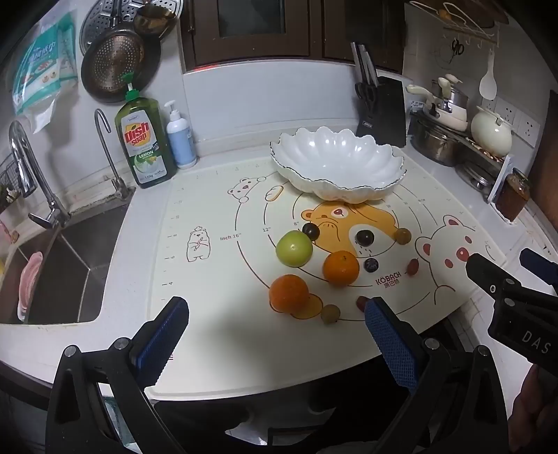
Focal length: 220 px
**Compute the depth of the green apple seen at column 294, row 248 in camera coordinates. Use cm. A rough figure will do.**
27 cm

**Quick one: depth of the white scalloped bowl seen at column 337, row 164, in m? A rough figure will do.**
0.48 m

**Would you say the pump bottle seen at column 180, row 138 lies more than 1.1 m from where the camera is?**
no

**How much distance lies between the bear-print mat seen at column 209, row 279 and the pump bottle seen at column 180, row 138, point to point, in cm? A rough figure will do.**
37 cm

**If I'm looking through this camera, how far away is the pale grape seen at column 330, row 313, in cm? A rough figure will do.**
23 cm

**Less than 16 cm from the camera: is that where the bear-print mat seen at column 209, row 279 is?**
no

